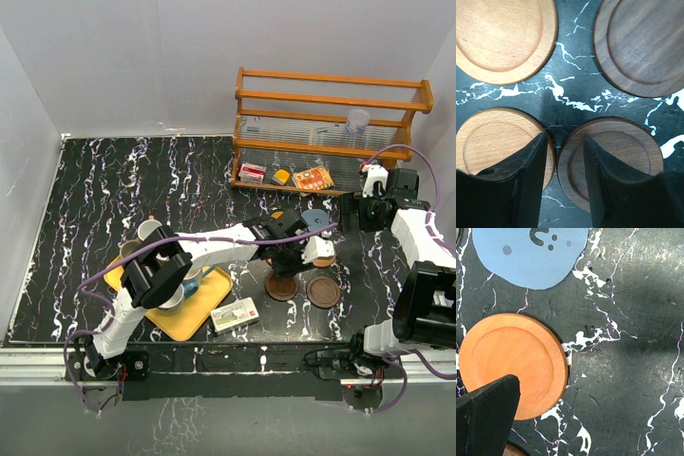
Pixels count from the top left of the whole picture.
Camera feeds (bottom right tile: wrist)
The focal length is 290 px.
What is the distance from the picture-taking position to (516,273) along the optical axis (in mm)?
233

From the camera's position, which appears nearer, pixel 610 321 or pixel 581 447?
pixel 610 321

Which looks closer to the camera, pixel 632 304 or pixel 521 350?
pixel 632 304

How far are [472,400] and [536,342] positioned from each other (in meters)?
0.13

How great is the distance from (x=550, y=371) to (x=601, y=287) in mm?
78

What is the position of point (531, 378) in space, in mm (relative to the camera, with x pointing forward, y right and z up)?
(244, -30, -29)

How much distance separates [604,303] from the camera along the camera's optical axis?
0.730 feet

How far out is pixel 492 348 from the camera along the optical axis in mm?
246

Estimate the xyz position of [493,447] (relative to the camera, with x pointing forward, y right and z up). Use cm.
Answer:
(12.2, -3.0, -4.2)

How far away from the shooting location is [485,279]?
0.793 feet

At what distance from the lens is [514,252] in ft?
0.75

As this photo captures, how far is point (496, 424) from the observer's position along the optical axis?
0.12m

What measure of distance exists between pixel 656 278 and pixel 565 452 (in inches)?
6.57

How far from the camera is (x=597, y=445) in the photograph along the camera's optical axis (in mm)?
250

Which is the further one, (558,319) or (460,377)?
(460,377)

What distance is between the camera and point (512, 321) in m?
0.24

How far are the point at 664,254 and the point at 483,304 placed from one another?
14.6cm

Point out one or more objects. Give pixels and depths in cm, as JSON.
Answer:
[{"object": "grey-blue coaster", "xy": [531, 229], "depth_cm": 22.3}]
